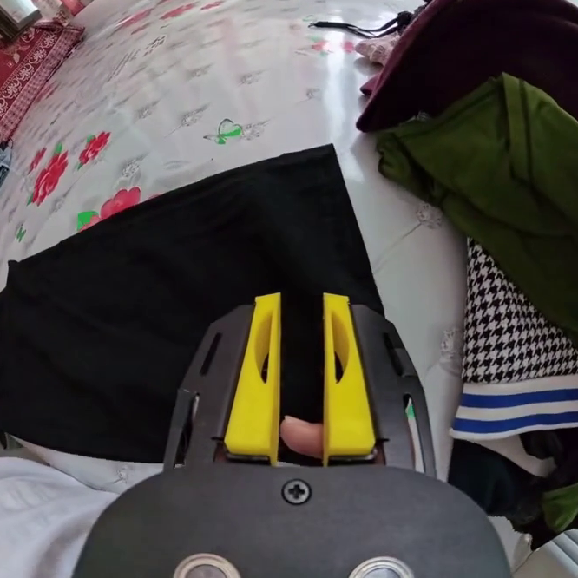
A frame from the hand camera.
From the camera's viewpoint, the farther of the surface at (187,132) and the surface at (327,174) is the surface at (187,132).
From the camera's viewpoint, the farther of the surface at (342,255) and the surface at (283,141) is the surface at (283,141).
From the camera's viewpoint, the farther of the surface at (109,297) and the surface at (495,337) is the surface at (109,297).
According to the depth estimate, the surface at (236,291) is twenty-eight centimetres from the camera.
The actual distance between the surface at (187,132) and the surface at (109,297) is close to thirty centimetres.
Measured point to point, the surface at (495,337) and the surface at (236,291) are twenty-nine centimetres apart.
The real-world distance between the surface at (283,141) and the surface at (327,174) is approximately nine centimetres.
